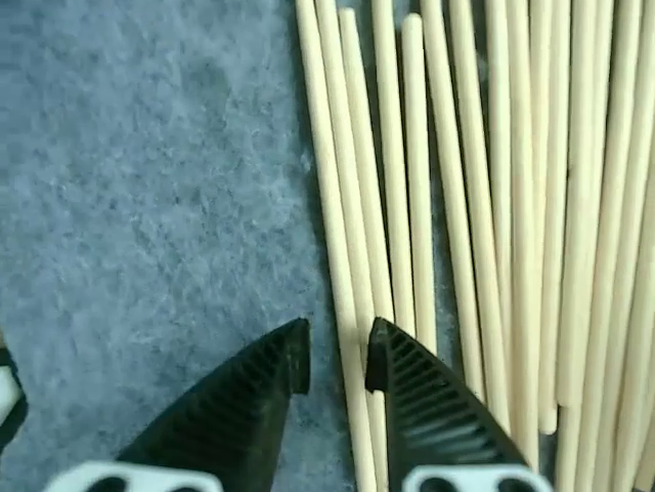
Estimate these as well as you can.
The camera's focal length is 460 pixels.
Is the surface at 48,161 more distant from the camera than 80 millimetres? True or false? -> True.
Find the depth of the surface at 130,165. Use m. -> That's 0.133 metres.
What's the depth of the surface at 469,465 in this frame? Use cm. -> The camera is 7.9 centimetres from the surface at 469,465.
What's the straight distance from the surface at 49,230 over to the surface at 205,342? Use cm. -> approx 5.5 centimetres
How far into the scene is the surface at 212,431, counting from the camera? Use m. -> Maybe 0.086 metres.
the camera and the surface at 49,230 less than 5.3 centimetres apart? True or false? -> False.
